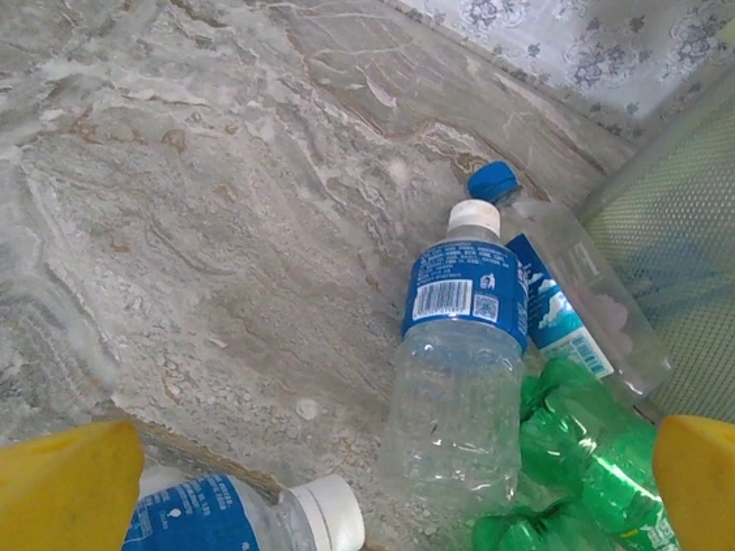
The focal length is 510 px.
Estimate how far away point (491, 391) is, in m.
0.23
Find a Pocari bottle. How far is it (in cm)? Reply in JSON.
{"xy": [449, 449], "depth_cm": 20.4}
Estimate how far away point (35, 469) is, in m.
0.07
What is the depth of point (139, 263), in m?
0.25
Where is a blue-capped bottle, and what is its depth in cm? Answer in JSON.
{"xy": [585, 319], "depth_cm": 28.0}
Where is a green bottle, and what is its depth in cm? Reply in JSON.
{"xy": [554, 535], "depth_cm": 21.2}
